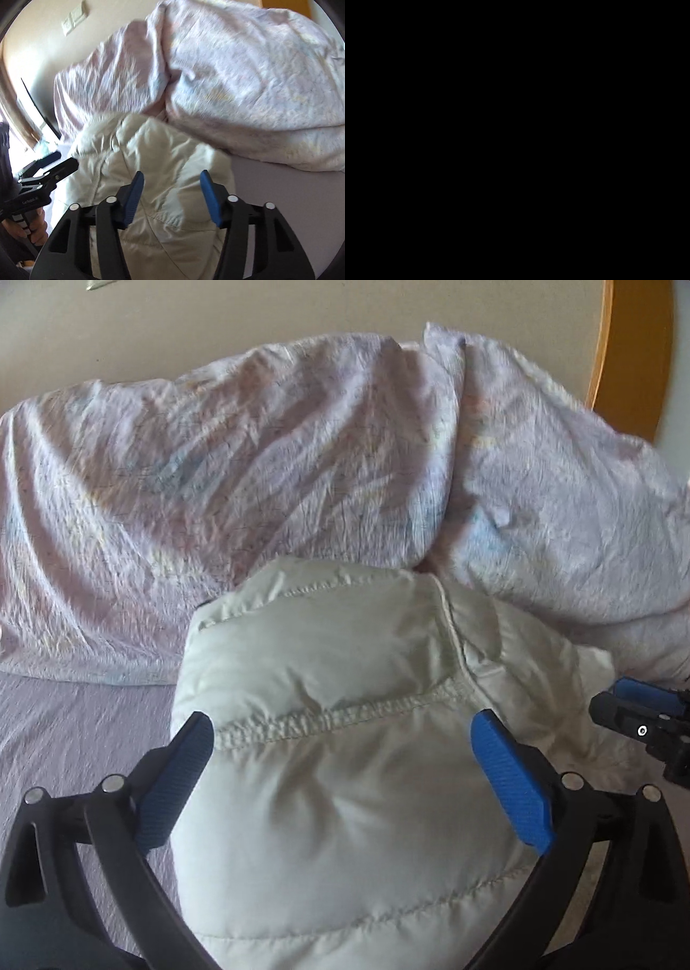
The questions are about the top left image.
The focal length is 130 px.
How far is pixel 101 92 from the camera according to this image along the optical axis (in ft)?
0.903

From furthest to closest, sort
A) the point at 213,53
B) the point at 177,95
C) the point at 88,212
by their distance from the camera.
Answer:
the point at 177,95 > the point at 213,53 > the point at 88,212

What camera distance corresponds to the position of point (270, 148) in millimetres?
212

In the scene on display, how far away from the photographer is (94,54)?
0.226 metres

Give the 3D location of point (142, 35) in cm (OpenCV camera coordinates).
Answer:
(-5.8, -22.1, 19.8)

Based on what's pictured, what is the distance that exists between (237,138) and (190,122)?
0.320ft

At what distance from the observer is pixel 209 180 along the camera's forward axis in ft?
0.322

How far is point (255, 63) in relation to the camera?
135mm

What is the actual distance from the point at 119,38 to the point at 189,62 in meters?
0.170

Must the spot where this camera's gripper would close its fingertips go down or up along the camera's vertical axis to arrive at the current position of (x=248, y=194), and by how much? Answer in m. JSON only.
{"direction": "down", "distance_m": 0.059}

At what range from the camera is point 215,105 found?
8.25 inches

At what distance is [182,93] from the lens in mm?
219

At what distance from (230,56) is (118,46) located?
0.224 m

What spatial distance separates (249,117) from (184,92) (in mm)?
124

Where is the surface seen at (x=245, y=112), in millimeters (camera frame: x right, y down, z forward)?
(125, -54, 195)

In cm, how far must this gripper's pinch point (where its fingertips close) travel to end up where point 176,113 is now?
15.4

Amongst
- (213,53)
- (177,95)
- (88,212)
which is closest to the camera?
(88,212)

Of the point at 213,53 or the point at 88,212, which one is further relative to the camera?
the point at 213,53

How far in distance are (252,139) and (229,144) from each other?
0.166 feet

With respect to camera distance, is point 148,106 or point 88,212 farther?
point 148,106

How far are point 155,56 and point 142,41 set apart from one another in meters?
0.047

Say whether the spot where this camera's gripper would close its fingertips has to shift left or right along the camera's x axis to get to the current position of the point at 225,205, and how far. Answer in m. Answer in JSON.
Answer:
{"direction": "right", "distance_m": 0.032}

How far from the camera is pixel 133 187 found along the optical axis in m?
0.089

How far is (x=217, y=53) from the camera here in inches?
6.26

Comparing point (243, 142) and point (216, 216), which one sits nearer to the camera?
point (216, 216)

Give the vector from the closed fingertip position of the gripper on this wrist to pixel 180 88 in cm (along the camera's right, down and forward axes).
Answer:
(1.6, -13.3, 8.7)

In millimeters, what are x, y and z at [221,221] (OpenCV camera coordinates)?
(28, 43, 61)
